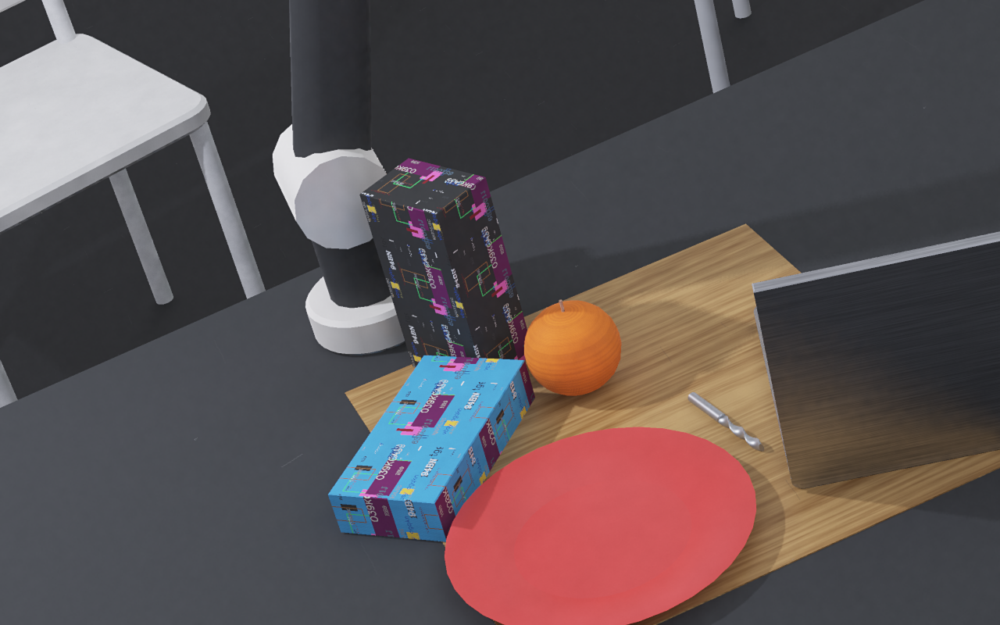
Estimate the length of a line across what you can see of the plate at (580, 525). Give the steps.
Actual span: about 22.3 cm
Edge pixels: (451, 525), (752, 525)
Span in pixels = 752 - 451 = 301 px
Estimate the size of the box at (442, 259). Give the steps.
Actual span: about 16.2 cm
Edge pixels: (415, 160), (469, 357)
Span in pixels = sqrt((469 - 415)^2 + (357 - 160)^2) = 204 px
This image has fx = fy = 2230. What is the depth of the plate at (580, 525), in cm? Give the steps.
Distance from the camera = focal length * actual span / span in pixels = 2230 * 22.3 / 301 = 165.2 cm
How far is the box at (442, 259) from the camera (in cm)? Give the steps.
Distance from the camera = focal length * actual span / span in pixels = 2230 * 16.2 / 204 = 177.1 cm
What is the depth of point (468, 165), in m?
3.61
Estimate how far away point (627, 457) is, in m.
1.64
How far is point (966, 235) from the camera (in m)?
1.80
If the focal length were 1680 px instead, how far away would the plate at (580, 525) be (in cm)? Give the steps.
Distance from the camera = focal length * actual span / span in pixels = 1680 * 22.3 / 301 = 124.5 cm
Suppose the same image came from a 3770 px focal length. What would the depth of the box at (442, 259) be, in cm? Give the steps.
Distance from the camera = focal length * actual span / span in pixels = 3770 * 16.2 / 204 = 299.4 cm
